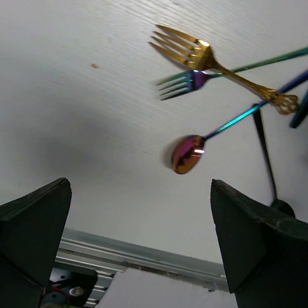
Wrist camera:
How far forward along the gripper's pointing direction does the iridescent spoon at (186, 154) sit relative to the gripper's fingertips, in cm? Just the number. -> 10.6
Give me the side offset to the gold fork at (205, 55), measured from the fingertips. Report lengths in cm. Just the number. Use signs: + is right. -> 6.3
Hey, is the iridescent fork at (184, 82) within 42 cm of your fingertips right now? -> Yes
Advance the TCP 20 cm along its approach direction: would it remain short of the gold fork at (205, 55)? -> No
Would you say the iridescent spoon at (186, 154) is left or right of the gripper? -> right
